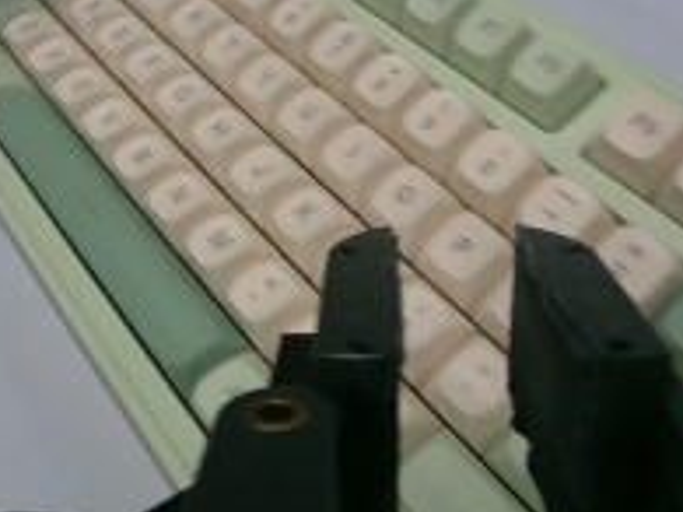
the depth at point (x=166, y=149), in millimeters?

It's about 200 millimeters away.

Let me know the depth of point (x=443, y=359). Answer in millimeters.

It's about 151 millimeters away.

I'm trying to figure out if point (x=572, y=499) or point (x=89, y=471) is closer to the camera. Which?

Point (x=572, y=499) is the nearer one.

